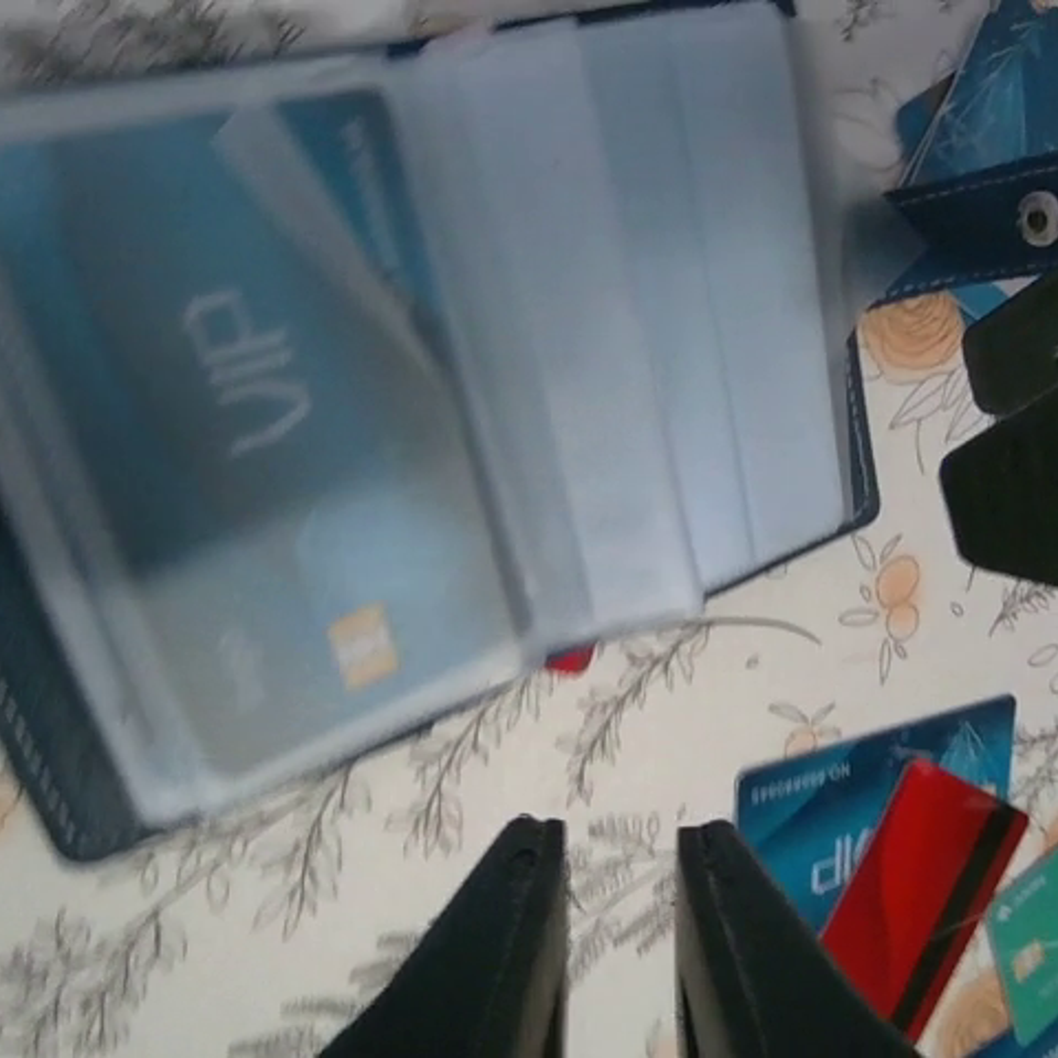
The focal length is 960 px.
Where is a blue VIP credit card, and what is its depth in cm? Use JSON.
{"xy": [814, 799], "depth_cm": 21.3}
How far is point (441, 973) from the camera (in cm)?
6.3
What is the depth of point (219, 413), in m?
0.128
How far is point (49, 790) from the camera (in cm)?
13.7
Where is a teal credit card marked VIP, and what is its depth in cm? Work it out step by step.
Position in the image: (263, 428)
Endpoints: (165, 119), (385, 698)
Span in pixels = √((385 − 165)² + (698 − 119)²) = 619 px
Physical span ≈ 8.5 cm
Distance = focal length × physical span ÷ span in pixels = 960 × 8.5 ÷ 619 = 13.2 cm
